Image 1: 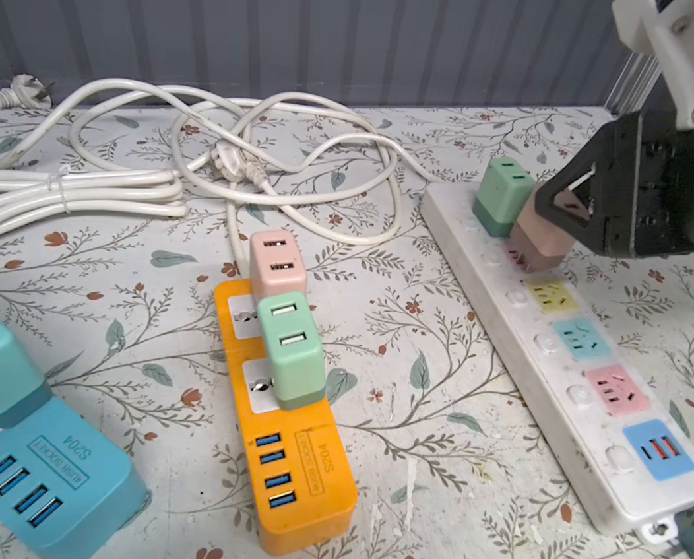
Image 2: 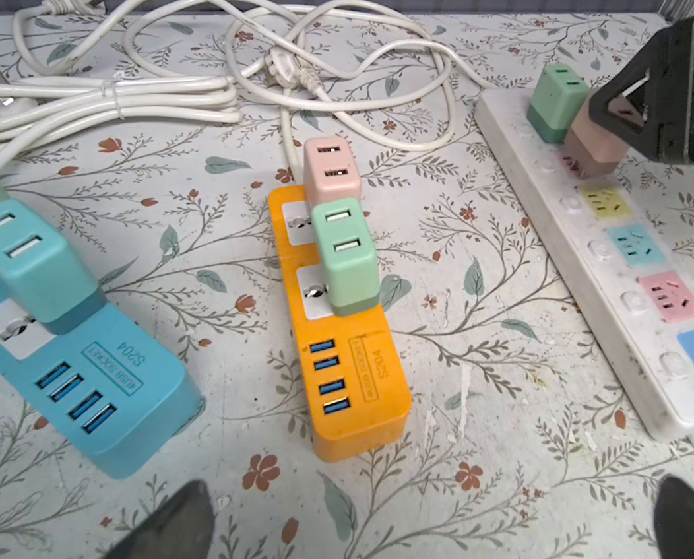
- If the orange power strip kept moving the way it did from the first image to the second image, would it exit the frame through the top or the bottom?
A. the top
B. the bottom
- A. the top
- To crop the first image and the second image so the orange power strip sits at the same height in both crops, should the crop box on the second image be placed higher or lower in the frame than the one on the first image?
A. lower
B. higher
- B. higher
